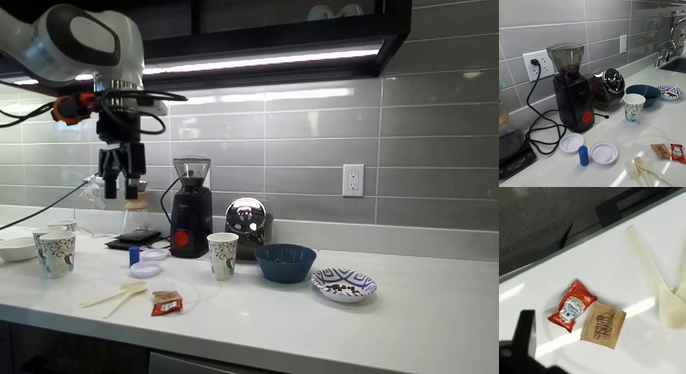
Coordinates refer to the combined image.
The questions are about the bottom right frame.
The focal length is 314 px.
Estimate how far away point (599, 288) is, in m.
0.414
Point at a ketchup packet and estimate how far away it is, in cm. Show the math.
Position in the image: (573, 307)
Edges: (557, 325), (586, 288)
Size in the image = sqrt((586 - 557)^2 + (325 - 288)^2) = 47 px
Real size: about 6.2 cm
Depth = focal length * real size / size in the image = 314 * 6.2 / 47 = 41.4 cm
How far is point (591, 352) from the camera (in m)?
0.439
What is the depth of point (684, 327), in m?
0.406
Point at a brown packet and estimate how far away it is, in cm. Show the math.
Position in the image: (604, 326)
Edges: (586, 320), (619, 331)
Size in the image = sqrt((619 - 586)^2 + (331 - 320)^2) = 35 px
Real size: about 4.7 cm
Depth = focal length * real size / size in the image = 314 * 4.7 / 35 = 42.2 cm
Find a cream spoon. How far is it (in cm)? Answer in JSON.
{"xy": [674, 311], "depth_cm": 40.6}
